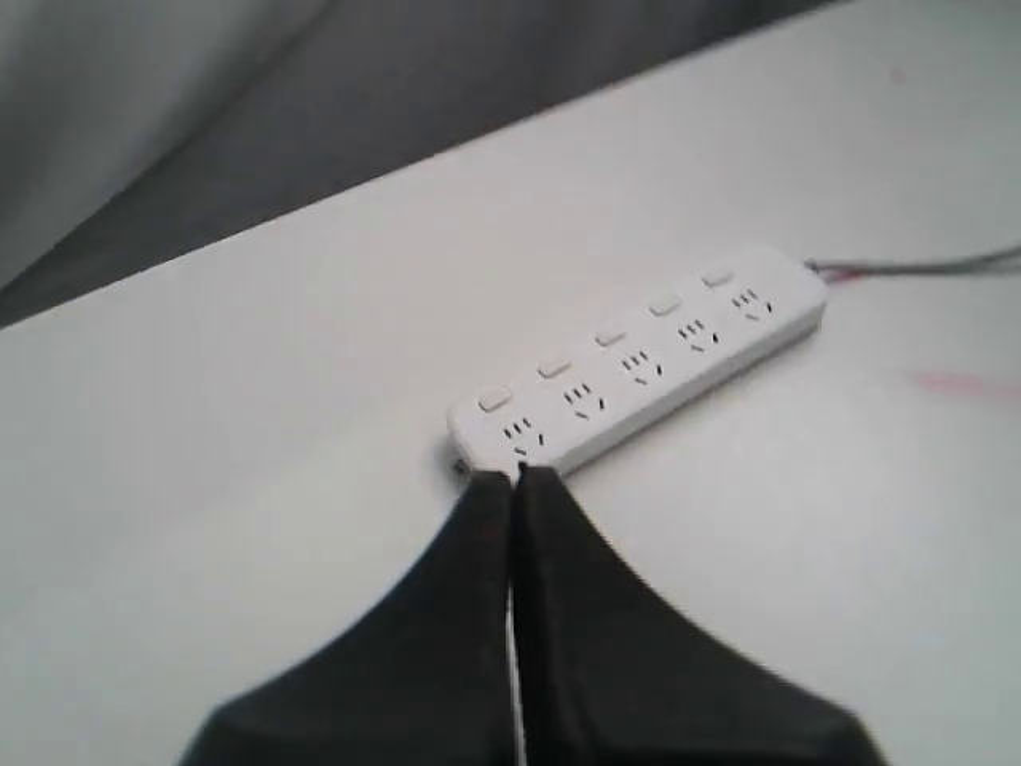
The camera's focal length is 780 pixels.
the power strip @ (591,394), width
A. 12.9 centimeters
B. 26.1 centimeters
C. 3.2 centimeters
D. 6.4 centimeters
D.
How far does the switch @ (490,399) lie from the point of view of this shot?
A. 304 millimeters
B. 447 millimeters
B.
